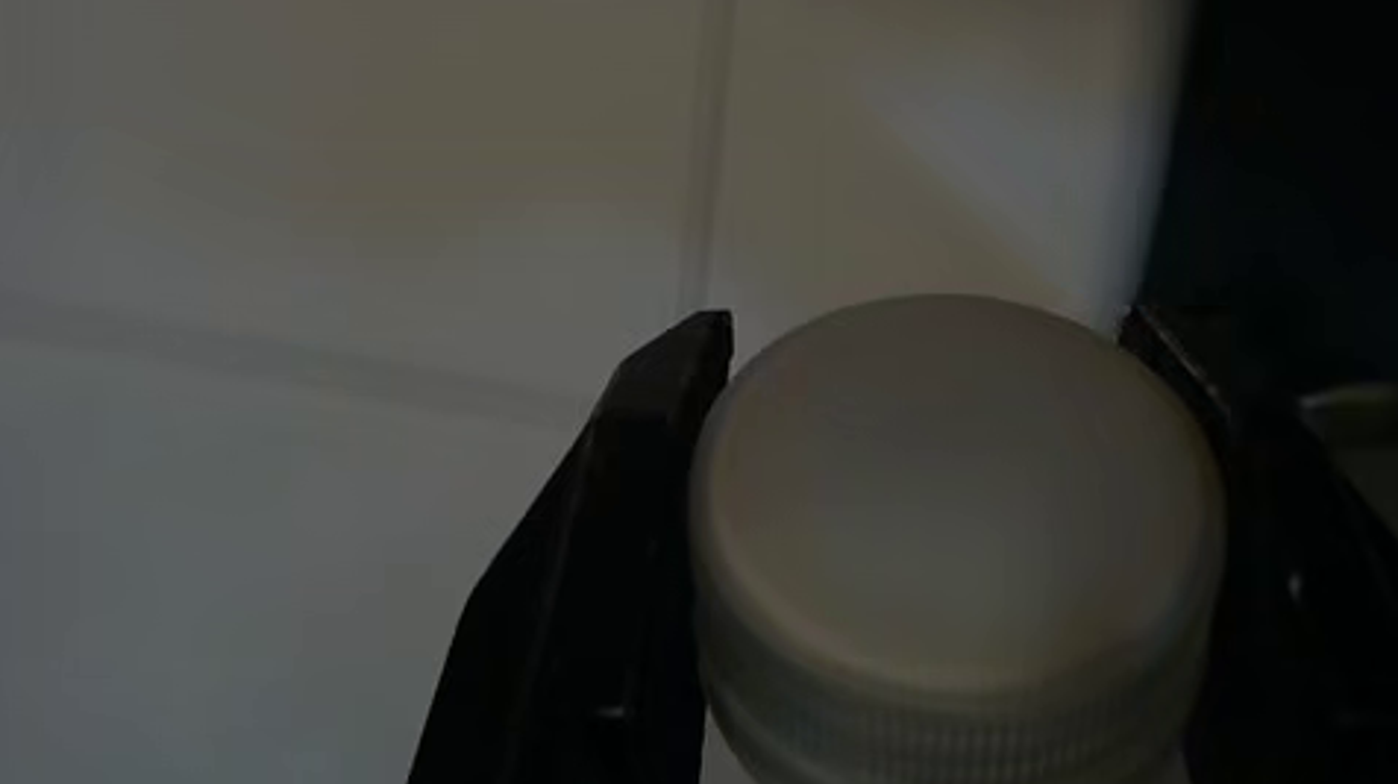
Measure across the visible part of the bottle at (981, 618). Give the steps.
True span ≈ 3.2 cm
Opposite edges: (697, 618), (1208, 618)
Span in the image = 1208 - 697 = 511 px
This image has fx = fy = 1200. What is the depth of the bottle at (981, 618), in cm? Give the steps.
Depth = focal length * true span / span in the image = 1200 * 3.2 / 511 = 7.5 cm
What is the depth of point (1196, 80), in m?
0.590
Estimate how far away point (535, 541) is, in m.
0.075
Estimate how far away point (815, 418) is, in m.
0.084
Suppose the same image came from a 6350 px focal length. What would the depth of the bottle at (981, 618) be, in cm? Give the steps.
Depth = focal length * true span / span in the image = 6350 * 3.2 / 511 = 39.8 cm
